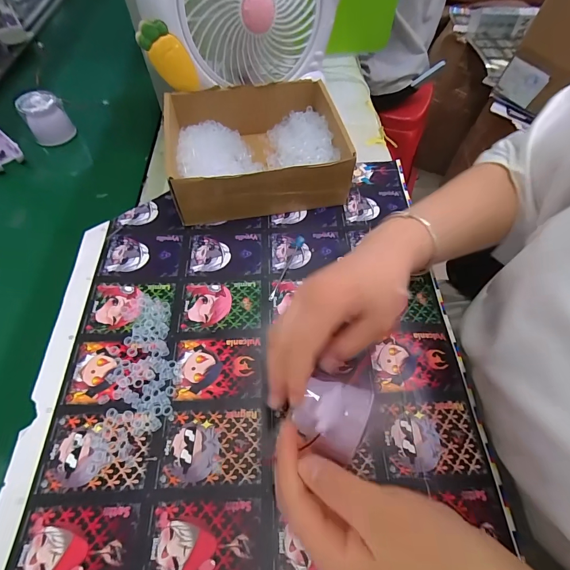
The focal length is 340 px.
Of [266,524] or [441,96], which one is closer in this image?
[266,524]

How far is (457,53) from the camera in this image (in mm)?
1173

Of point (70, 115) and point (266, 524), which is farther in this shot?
point (70, 115)

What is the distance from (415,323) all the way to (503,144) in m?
0.207

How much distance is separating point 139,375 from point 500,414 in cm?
30.3

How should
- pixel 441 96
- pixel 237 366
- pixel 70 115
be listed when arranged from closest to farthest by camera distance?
pixel 237 366
pixel 70 115
pixel 441 96

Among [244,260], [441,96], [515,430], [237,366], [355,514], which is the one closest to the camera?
[355,514]

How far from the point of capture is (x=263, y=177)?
36.2 centimetres

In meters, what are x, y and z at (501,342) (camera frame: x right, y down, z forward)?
(0.166, 0.044, 0.259)

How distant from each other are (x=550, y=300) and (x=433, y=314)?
0.129 m

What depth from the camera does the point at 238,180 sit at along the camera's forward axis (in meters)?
0.358

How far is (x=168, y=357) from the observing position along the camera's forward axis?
0.319 m

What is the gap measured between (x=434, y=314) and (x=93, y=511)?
0.343 metres

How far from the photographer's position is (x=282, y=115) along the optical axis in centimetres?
48.3

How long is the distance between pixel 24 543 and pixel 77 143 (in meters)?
0.527

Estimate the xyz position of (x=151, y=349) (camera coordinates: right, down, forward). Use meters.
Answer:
(-0.127, 0.061, 0.321)

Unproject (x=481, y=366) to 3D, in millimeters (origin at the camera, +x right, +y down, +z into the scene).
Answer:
(164, 68, 283)

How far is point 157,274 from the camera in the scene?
1.212 ft

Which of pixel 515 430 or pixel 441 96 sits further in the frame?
pixel 441 96

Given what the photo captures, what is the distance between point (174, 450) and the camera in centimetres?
27.9

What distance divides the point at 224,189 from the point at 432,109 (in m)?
1.210

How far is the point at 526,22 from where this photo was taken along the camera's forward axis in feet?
3.626

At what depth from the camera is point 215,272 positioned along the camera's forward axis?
37.4 centimetres
